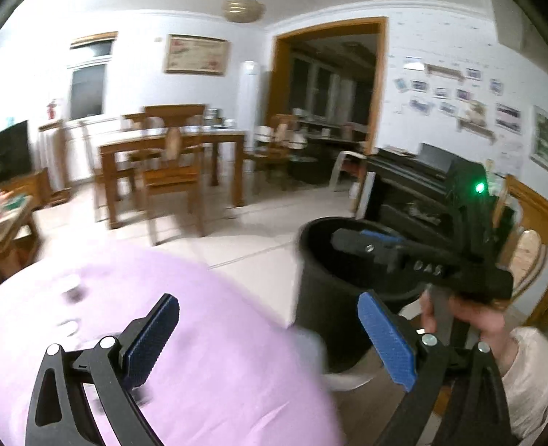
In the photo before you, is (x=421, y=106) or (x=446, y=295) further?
(x=421, y=106)

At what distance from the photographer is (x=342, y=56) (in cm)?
347.2

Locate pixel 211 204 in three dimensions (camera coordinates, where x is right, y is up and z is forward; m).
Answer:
(-0.681, 0.209, 2.408)

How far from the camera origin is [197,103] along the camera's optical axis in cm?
317.2

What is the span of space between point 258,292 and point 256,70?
3373 mm

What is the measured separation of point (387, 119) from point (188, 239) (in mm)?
2318

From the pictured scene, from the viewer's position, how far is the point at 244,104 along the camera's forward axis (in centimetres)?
332.5

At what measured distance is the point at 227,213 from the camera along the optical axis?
225.5cm

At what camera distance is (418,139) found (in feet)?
5.848

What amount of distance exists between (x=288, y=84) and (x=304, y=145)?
5.811ft

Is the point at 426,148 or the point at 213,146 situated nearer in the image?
the point at 426,148

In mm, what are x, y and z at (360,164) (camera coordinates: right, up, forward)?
(1216, 836, 2954)

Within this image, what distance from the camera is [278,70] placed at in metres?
3.431

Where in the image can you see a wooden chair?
(529, 244)

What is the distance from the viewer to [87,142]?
147.3cm

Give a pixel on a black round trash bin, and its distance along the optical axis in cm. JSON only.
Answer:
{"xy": [328, 302], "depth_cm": 35.0}

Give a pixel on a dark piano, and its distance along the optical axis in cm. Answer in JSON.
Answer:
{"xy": [419, 178], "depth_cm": 146.4}

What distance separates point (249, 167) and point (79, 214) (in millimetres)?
2578

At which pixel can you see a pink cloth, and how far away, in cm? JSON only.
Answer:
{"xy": [201, 335], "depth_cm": 21.5}

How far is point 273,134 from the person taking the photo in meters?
3.032

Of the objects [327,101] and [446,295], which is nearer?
[446,295]
